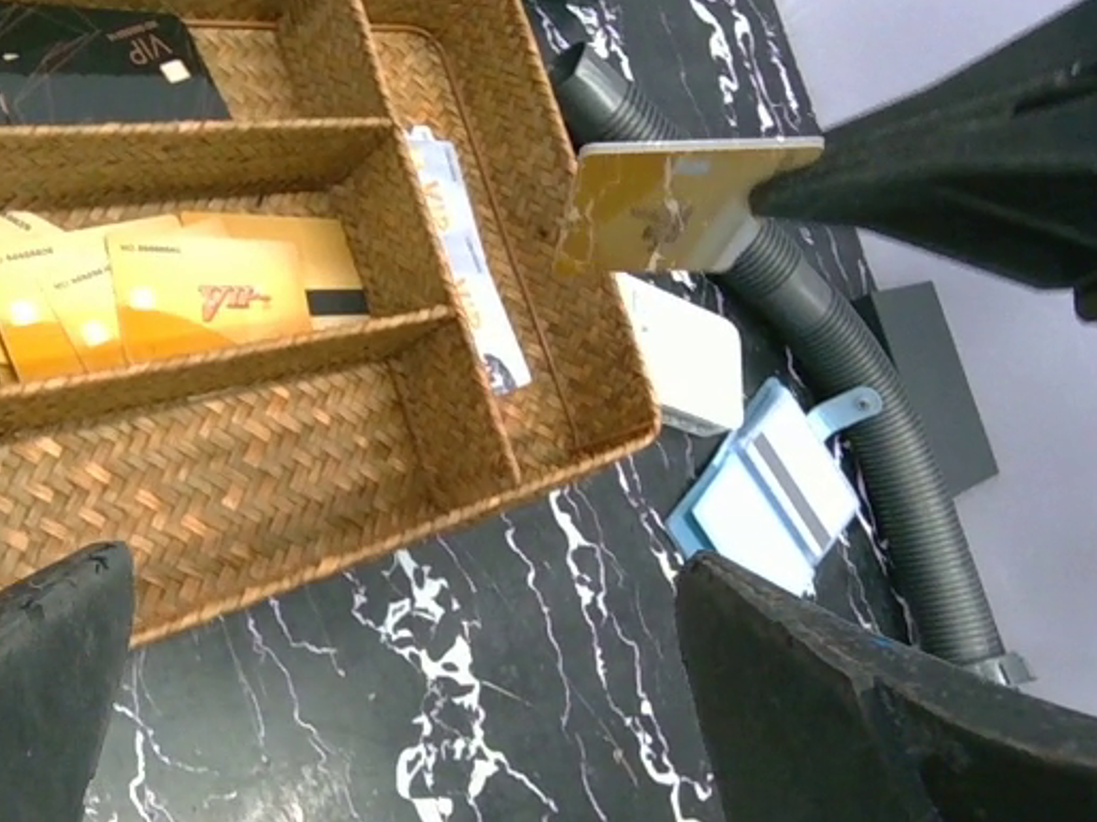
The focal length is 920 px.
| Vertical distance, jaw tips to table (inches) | 8.8 |
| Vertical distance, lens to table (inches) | 13.8 |
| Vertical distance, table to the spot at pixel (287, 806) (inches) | 0.0 |
